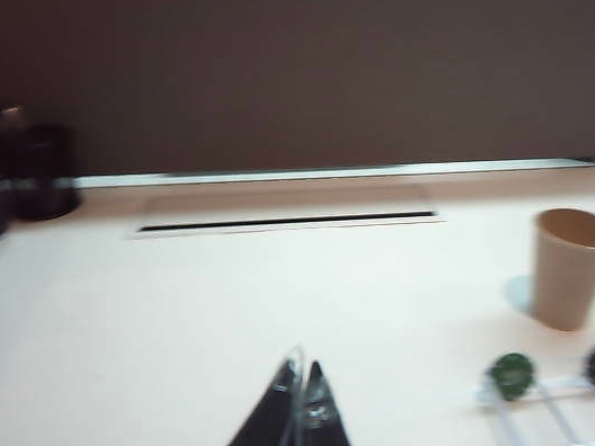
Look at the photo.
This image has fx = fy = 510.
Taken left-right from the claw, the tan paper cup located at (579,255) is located 19.5 centimeters right.
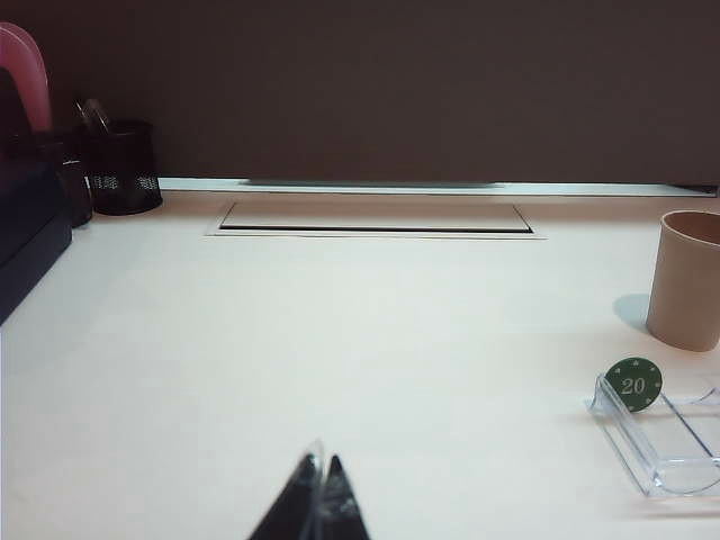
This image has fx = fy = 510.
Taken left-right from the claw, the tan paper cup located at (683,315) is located 24.5 centimeters right.
